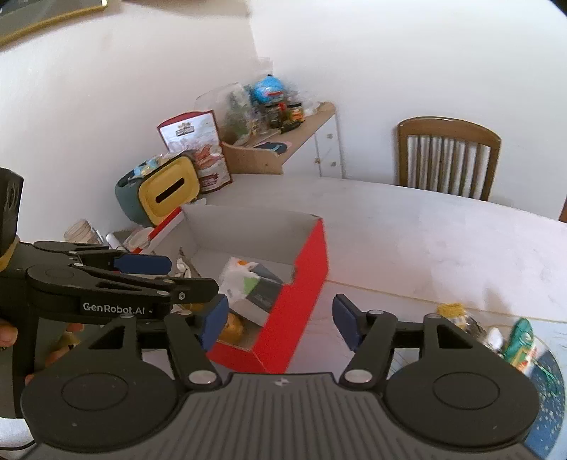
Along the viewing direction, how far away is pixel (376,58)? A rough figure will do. 88 cm.
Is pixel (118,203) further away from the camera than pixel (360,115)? No.
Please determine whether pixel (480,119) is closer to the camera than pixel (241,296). No.
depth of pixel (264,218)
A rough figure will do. 41 cm.
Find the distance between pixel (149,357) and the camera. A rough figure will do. 35 cm.
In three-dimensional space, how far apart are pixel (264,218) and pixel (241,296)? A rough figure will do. 13 cm.
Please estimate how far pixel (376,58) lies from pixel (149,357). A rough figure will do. 124 cm.
